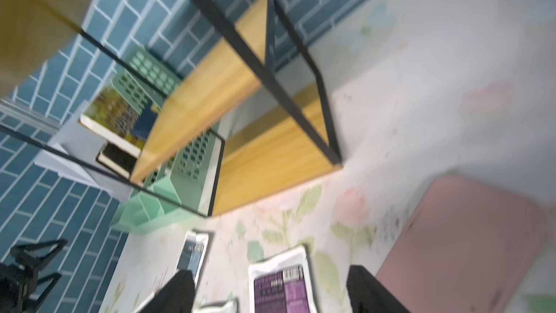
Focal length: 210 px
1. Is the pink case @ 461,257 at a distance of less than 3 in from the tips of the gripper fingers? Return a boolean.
false
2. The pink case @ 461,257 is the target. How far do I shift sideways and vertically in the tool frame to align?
right: 5.8 in / down: 1.7 in
